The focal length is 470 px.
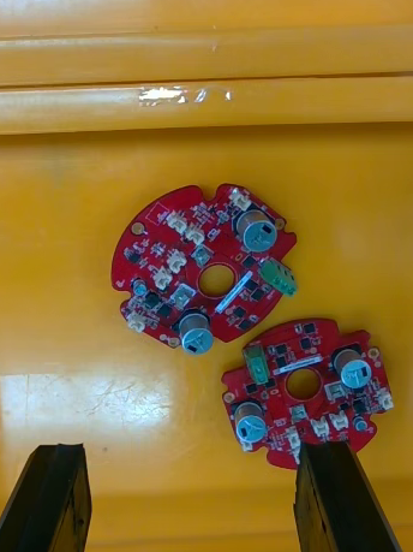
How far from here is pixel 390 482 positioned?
31.5 cm

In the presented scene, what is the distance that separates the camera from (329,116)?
16.0 cm

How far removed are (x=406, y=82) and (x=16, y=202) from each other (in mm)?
181

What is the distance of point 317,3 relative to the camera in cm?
20.1

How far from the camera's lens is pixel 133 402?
280 mm

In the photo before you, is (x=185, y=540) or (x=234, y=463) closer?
(x=234, y=463)

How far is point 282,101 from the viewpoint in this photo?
0.515ft

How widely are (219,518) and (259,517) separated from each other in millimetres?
27

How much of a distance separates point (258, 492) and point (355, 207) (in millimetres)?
191

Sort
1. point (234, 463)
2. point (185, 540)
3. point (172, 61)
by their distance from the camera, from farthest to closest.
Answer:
1. point (185, 540)
2. point (234, 463)
3. point (172, 61)

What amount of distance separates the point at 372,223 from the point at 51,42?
0.174m

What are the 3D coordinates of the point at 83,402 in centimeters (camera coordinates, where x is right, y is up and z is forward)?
(-7.1, -7.2, 27.8)

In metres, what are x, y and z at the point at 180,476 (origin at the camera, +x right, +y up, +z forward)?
(-0.016, -0.124, 0.303)

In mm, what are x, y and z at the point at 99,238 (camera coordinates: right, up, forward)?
(-55, 19, 239)

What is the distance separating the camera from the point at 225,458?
29.9 centimetres

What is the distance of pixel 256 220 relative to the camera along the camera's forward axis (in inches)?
8.50

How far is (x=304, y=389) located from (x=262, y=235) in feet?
0.347

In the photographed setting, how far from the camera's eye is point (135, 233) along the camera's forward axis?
22.4cm

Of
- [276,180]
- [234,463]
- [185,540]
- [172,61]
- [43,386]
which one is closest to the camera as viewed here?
[172,61]

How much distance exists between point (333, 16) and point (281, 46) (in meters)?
0.075

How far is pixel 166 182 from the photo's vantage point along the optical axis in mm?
229

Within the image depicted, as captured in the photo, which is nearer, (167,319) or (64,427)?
(167,319)

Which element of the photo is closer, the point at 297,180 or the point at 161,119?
the point at 161,119
